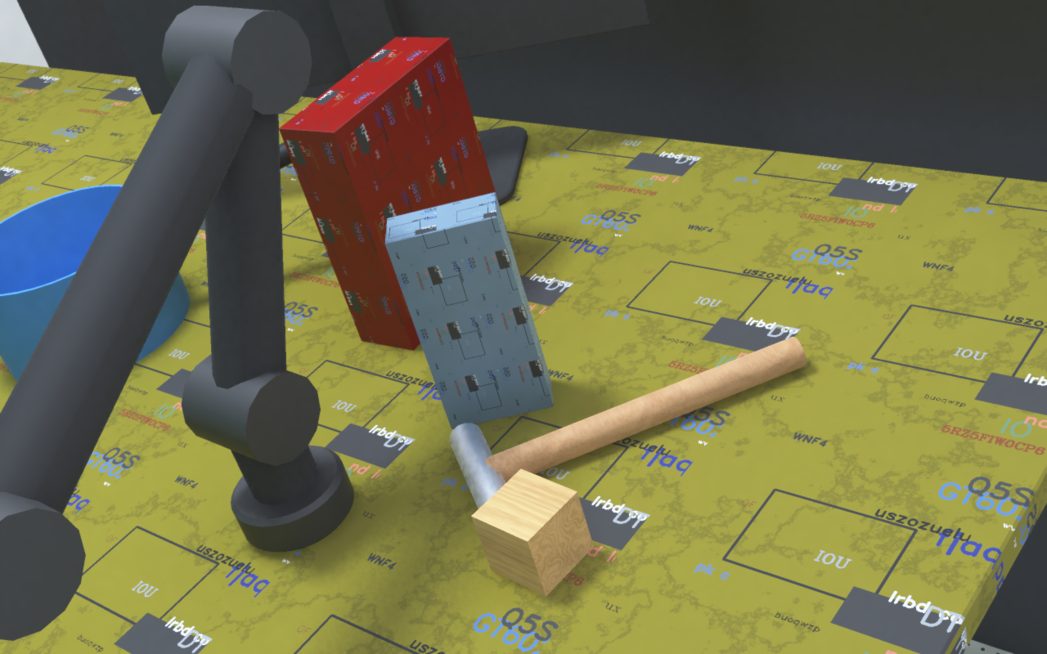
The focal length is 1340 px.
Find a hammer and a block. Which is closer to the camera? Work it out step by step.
Hammer: at (617, 419), depth ~ 102.1 cm
Block: at (533, 531), depth ~ 89.7 cm
Compare the depths: 89.7 < 102.1
Closer: block
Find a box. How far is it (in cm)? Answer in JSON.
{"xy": [385, 168], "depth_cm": 114.3}
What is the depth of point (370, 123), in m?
1.119
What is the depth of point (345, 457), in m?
1.105
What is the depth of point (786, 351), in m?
1.037
